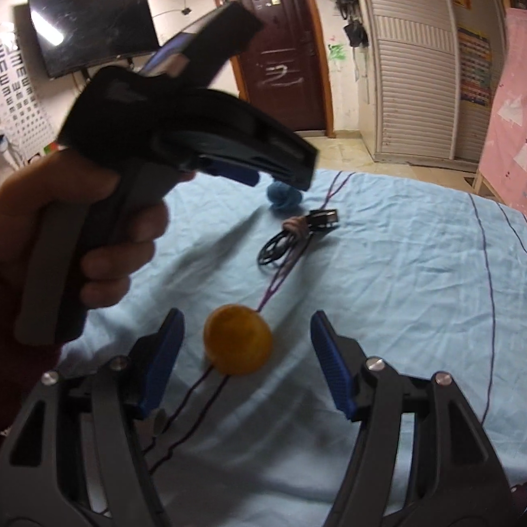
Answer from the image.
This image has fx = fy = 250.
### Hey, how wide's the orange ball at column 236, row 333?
Looks like 3.8 centimetres.

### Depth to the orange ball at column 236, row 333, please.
Estimated at 12.3 centimetres.

